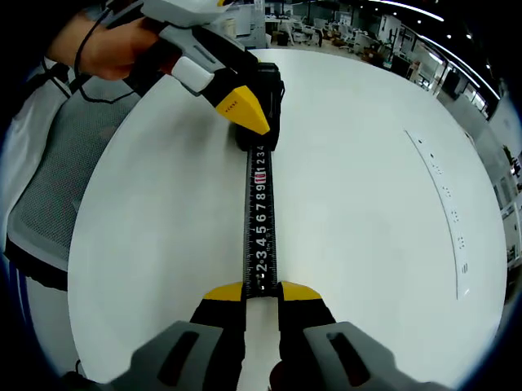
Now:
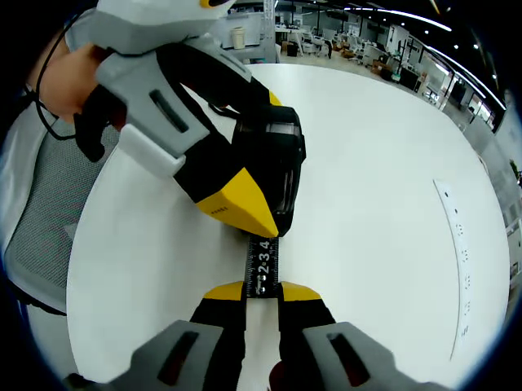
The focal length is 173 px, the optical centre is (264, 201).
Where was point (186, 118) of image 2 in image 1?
[213, 58]
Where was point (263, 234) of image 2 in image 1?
[261, 130]
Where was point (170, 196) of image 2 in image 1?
[184, 139]
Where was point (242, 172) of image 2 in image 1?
[245, 86]
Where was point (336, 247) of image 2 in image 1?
[319, 162]
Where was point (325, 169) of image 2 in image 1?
[306, 115]
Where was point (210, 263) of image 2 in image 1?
[217, 177]
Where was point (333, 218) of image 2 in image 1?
[314, 145]
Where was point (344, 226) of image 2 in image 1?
[324, 150]
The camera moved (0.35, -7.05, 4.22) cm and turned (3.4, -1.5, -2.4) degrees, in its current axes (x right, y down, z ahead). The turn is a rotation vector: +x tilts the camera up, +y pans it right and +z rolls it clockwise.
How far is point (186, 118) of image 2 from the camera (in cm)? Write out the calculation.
Match in image 1: (213, 58)
Lens distortion: too large to triangulate
Depth ≈ 6.4 cm
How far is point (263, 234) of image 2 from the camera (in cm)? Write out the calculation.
Match in image 1: (261, 130)
Lens distortion: small
With the camera's turn undone = (261, 130) rotated by (-3.4, 1.5, 2.4) degrees = (268, 142)
Disparity in y = 142 - 234 = -92 px
Pixels from centre = 142 - 201 = -59 px
Depth = (focal length × move down - pixels from centre × move ahead) / disparity = (173 × (-7.05) - (-59) × 4.22) / (-92) = (-1219.65 - (-248.98)) / (-92) = -970.67 / (-92) = 10.6 cm
